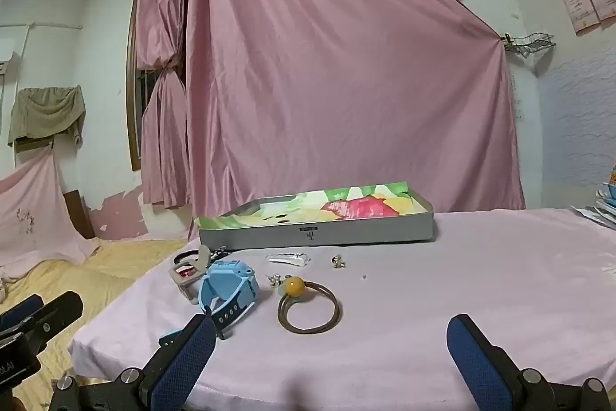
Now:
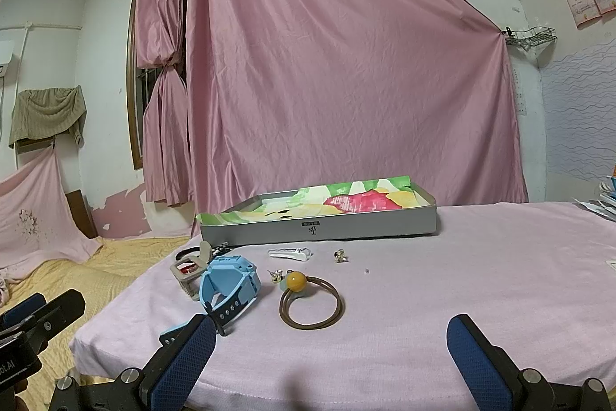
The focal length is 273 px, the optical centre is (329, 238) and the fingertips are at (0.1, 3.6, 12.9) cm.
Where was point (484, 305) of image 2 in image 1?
[478, 312]
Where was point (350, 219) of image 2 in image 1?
[347, 225]
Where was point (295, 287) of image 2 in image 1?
[293, 291]
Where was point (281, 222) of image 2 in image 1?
[279, 226]
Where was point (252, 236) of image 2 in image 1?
[250, 241]
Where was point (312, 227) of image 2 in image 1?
[310, 232]
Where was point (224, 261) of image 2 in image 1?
[223, 266]
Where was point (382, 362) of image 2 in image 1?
[378, 367]
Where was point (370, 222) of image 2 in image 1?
[367, 228]
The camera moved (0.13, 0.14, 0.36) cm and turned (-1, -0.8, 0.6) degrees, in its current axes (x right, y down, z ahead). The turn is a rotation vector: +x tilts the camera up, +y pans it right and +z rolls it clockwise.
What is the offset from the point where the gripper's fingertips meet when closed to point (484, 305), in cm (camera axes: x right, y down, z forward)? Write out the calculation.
Same point in image 1: (478, 312)
Lens distortion: too large to triangulate
Estimated depth ≈ 18.9 cm
Right of the camera ≈ 12.4 cm
Down from the camera ≈ 5.4 cm
Offset = (right, down, depth) − fingertips = (12.4, 5.4, 18.9) − (0.1, 3.6, 12.9) = (12.3, 1.8, 6.0) cm
Would closing now pinch that exact spot? no
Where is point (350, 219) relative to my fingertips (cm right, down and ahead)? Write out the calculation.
Same point in image 1: (347, 225)
Lens distortion: small
Corrected for the turn = (347, 225) rotated by (1, 0.8, -0.6) degrees = (351, 220)
Shift in x = 351 − 350 = 1 px, too small to triangulate
Estimated depth ≈ 33.8 cm
Right of the camera = (x − centre x) × depth / focal length = (350 − 329) × 33.8 / 273 = 2.6 cm
Down from the camera = (y − centre y) × depth / focal length = (219 − 238) × 33.8 / 273 = -2.4 cm
Offset = (right, down, depth) − fingertips = (2.6, -2.4, 33.8) − (0.1, 3.6, 12.9) = (2.5, -6.0, 20.9) cm
Would closing now pinch that exact spot? no
